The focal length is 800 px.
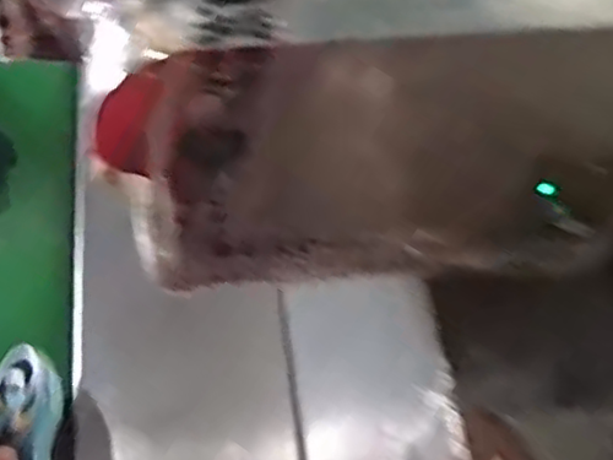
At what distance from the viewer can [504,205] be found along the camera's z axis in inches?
17.44

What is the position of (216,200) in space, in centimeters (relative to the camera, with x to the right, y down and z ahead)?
(-4.7, -1.5, 40.6)

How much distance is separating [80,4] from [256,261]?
0.175 m

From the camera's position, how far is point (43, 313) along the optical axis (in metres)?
0.937

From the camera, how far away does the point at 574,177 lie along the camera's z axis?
1.409ft

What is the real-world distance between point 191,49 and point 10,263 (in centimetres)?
73.0

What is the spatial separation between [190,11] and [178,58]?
0.073 feet

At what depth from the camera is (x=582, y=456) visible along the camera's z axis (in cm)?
48.8

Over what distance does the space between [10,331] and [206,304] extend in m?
0.242

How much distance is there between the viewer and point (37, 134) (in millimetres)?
1041

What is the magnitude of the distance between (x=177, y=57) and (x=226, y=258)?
0.163m

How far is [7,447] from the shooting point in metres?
0.691

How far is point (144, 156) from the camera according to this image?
1.170ft

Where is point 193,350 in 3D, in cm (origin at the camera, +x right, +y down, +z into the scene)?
(-13.7, 14.3, 95.1)

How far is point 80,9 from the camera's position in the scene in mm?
354

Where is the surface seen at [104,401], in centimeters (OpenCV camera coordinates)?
(-23.9, 20.4, 92.5)

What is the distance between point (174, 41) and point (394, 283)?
0.239 metres

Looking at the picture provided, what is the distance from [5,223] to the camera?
0.972 meters
